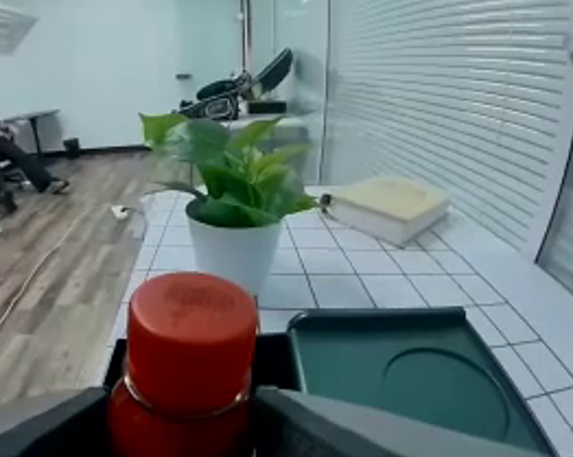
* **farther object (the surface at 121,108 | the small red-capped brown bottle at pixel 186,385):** The surface at 121,108
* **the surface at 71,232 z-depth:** 2.1 m
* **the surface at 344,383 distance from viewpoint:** 0.2 m
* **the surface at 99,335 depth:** 1.3 m
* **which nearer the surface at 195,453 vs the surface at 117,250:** The surface at 195,453
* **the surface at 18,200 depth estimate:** 2.5 m
